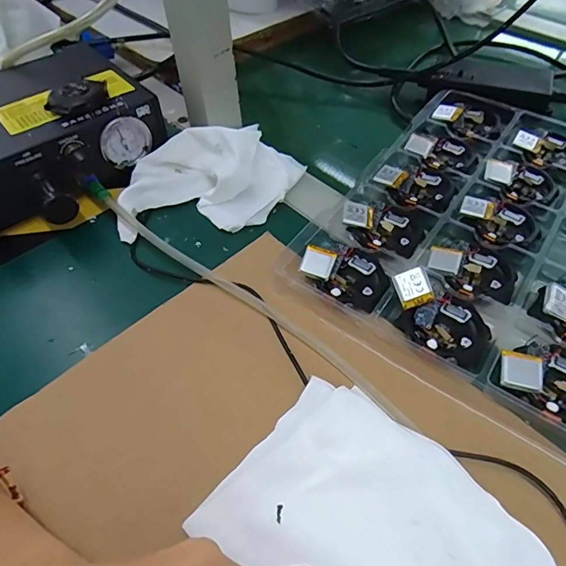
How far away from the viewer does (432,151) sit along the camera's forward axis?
0.407m

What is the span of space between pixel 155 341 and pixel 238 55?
41.5 centimetres

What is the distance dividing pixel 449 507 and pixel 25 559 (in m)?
0.188

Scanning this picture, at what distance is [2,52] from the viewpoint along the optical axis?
409 mm

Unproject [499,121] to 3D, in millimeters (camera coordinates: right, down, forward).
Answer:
(208, -155, 425)

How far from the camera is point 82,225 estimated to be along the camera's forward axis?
1.198ft

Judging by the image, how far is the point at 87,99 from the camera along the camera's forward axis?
0.356 metres

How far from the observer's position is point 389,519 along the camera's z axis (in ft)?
0.707

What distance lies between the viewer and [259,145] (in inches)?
14.99

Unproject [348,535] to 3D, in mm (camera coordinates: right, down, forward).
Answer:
(31, 122, 213)

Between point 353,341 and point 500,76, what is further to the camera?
point 500,76

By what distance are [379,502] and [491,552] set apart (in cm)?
5.2

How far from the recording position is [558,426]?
0.775ft

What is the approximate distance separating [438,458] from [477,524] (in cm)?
3.2

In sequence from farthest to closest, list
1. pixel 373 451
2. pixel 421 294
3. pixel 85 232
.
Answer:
pixel 85 232
pixel 421 294
pixel 373 451

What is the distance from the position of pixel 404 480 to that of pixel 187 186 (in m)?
0.283

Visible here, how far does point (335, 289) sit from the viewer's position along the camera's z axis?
0.302 metres

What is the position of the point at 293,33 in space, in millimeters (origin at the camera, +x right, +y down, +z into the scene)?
(14, -333, 591)

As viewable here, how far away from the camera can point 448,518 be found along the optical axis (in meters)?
0.213

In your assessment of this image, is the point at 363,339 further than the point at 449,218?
No

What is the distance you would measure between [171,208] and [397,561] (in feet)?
0.959

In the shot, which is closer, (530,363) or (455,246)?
(530,363)

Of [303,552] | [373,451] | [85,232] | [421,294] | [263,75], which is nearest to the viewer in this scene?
[303,552]
